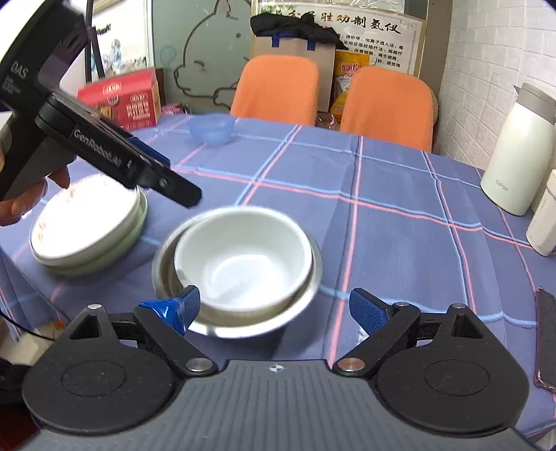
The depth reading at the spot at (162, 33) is 133.8 centimetres.
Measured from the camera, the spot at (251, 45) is 122.0 centimetres away.
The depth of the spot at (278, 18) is 101.3 centimetres.
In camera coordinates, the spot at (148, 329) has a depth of 7.0 centimetres.
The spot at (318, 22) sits 107.5 centimetres from the camera.
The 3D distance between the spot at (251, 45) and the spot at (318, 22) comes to 40.2 centimetres.
